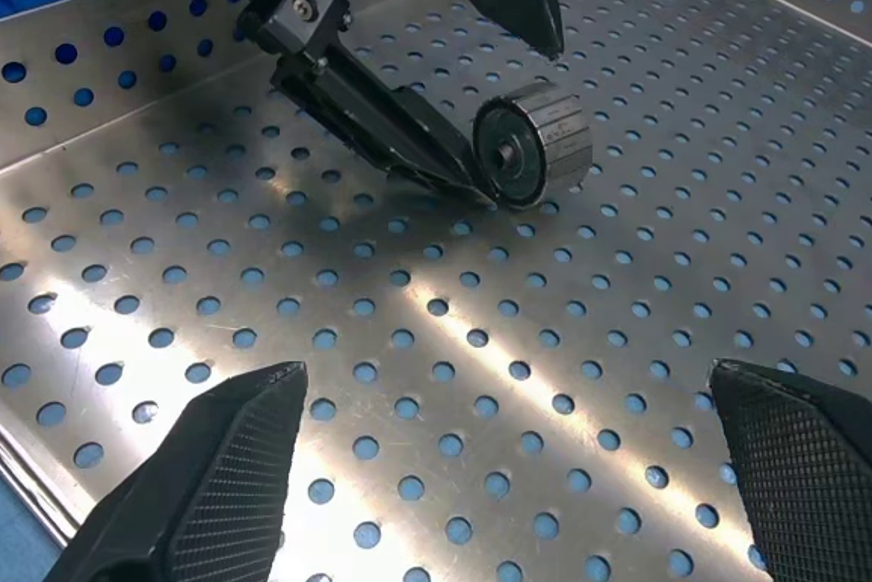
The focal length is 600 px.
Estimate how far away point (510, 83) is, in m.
0.28
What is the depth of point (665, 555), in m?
0.17
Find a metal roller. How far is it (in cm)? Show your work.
Location: (532, 135)
Opposite edges: (481, 166), (586, 118)
Apparent size = √((586 − 481)² + (166 − 118)²) = 115 px
Actual size ≈ 4.2 cm
Depth = focal length × actual size / apparent size = 600 × 4.2 / 115 = 21.9 cm
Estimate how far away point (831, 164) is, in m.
0.28
